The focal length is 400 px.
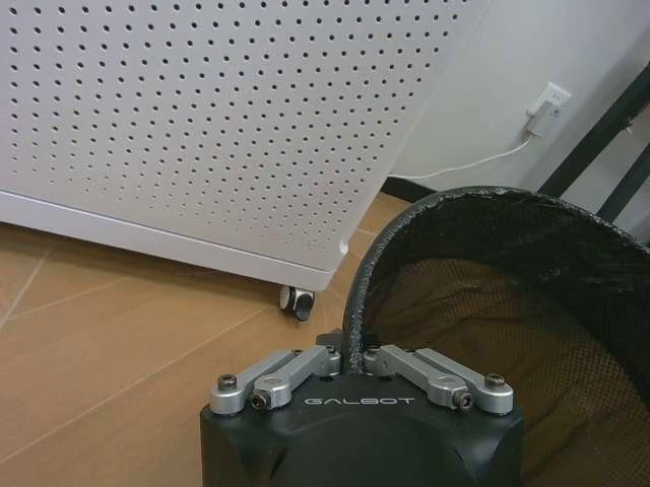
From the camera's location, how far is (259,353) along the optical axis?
569 millimetres

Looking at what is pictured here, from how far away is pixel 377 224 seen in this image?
1049 millimetres

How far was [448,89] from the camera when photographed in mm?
1013

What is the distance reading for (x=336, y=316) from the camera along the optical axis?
2.308 feet
